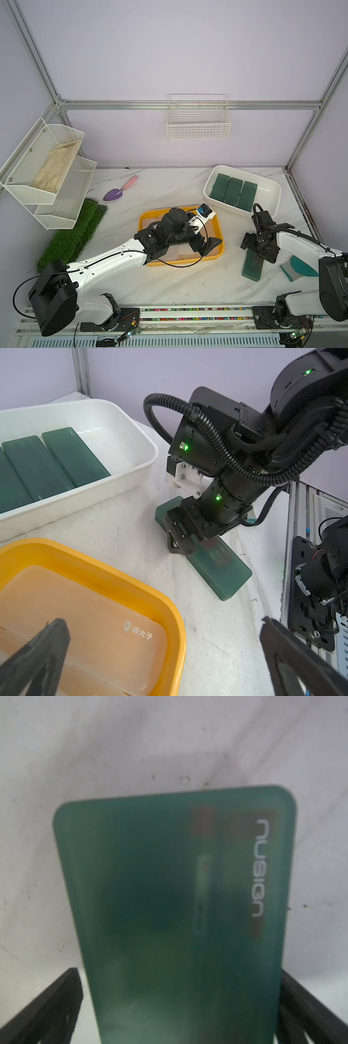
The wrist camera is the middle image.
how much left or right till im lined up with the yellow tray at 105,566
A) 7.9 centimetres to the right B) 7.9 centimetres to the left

B)

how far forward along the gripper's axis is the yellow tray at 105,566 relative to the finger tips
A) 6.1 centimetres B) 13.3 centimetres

B)

